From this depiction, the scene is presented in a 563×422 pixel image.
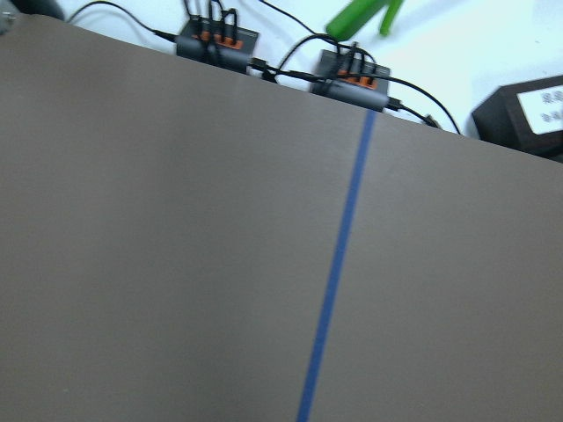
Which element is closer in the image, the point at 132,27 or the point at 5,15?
the point at 5,15

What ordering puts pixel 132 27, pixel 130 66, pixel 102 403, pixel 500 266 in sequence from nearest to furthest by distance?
pixel 102 403 < pixel 500 266 < pixel 130 66 < pixel 132 27

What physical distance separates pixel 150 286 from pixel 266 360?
0.411 feet

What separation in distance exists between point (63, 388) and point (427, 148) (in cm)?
40.7

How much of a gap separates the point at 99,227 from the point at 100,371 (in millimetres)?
129

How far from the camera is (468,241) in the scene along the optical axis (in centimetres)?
39.5

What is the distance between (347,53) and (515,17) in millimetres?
286

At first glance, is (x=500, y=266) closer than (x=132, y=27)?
Yes

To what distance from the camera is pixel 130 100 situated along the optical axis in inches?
16.22

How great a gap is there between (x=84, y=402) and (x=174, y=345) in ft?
0.290

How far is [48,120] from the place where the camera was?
1.326 feet

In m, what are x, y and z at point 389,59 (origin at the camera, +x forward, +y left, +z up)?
(0.534, -0.141, 0.198)

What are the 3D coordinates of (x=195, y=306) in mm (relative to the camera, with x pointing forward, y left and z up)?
(371, 79, -89)

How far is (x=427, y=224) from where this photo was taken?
397 millimetres

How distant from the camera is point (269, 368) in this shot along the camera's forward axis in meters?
0.362

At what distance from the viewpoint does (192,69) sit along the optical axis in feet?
1.384

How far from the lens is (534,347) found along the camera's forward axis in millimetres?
375

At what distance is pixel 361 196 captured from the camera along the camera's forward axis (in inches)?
15.76

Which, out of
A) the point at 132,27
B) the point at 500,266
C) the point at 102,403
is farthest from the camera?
the point at 132,27

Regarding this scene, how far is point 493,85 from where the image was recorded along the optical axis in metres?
0.533

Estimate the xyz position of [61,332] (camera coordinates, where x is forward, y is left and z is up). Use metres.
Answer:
(0.361, 0.197, -0.110)

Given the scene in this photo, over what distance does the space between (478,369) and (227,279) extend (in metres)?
0.244
